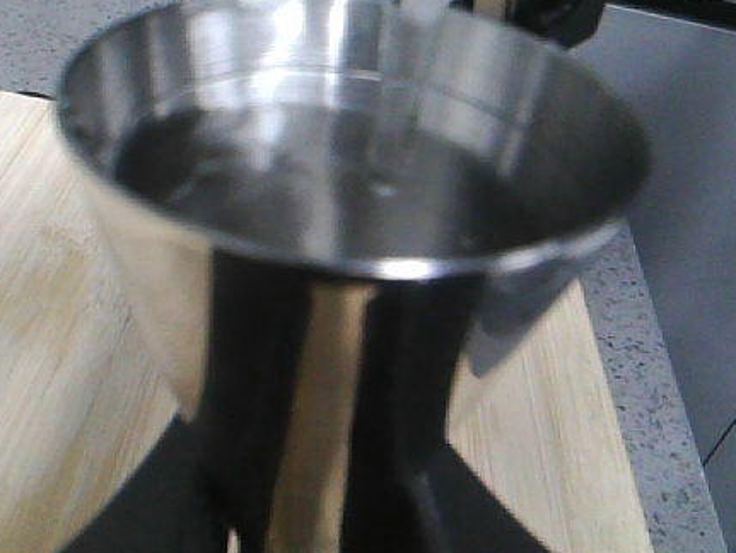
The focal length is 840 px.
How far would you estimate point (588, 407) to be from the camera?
0.23 metres

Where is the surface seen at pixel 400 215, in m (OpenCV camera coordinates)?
(0.004, -0.008, 0.105)

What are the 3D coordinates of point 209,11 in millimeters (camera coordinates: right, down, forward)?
(-17, -28, 86)

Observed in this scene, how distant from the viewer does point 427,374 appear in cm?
6.3

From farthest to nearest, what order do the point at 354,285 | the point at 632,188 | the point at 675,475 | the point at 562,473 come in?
1. the point at 675,475
2. the point at 562,473
3. the point at 632,188
4. the point at 354,285

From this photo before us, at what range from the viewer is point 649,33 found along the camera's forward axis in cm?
72.7

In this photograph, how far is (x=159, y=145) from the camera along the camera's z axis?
0.300 feet

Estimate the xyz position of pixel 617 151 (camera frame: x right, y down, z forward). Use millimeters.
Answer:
(25, -13, 85)

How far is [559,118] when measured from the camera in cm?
9.4

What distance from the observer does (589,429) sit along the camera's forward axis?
22.4 centimetres

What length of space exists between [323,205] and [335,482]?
0.04 meters

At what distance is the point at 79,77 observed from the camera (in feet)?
0.25

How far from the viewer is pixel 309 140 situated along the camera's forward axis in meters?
0.10

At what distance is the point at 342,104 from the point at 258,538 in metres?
0.05

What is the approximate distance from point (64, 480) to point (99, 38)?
0.12 meters

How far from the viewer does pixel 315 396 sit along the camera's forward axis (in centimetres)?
6.3

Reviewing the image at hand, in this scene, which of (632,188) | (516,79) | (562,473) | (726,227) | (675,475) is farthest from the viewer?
(726,227)

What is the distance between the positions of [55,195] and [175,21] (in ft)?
0.57

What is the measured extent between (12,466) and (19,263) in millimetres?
64

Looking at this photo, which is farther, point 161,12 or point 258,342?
point 161,12

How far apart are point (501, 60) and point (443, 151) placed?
0.043 feet

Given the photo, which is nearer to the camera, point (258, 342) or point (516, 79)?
point (258, 342)

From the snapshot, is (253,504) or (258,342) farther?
(253,504)
